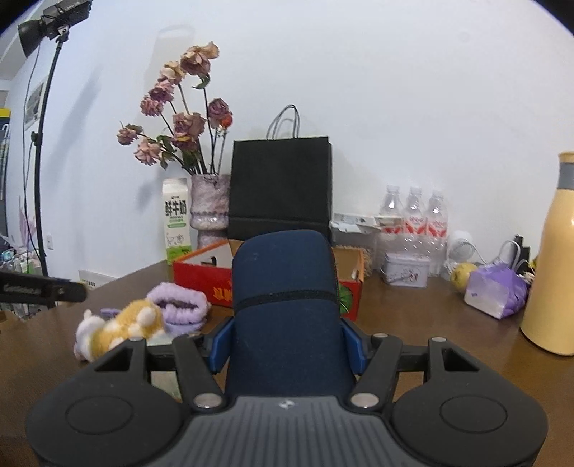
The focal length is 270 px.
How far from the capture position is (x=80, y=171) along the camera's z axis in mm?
944

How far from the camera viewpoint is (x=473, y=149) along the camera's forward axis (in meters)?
0.559

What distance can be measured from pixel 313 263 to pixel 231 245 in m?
0.538

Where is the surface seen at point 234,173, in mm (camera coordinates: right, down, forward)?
(-137, -216, 645)

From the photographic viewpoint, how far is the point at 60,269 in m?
1.157

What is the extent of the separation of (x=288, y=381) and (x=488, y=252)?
2.517ft

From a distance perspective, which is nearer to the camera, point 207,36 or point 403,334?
point 403,334

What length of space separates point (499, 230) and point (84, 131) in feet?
5.565

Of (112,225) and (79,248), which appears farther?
(79,248)

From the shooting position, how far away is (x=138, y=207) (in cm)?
88.6

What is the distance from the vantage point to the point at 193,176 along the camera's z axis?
0.657 metres

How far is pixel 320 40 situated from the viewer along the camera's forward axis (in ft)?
1.940

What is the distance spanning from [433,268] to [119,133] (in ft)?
3.146

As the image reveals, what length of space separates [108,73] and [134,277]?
1031mm

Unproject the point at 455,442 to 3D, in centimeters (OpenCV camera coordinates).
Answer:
(3.4, 3.7, 3.6)

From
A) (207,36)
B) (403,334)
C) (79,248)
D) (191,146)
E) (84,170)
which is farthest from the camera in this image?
(79,248)

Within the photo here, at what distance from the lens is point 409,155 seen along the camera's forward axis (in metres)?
0.619

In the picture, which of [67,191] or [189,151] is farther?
[67,191]

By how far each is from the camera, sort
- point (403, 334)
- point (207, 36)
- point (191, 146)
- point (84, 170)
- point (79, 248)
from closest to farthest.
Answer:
1. point (403, 334)
2. point (191, 146)
3. point (207, 36)
4. point (84, 170)
5. point (79, 248)

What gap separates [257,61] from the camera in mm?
654

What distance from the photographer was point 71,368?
0.744 feet

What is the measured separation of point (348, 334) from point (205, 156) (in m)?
0.765

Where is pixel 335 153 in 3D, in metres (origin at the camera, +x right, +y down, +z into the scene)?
(0.128, -0.285, 0.673)
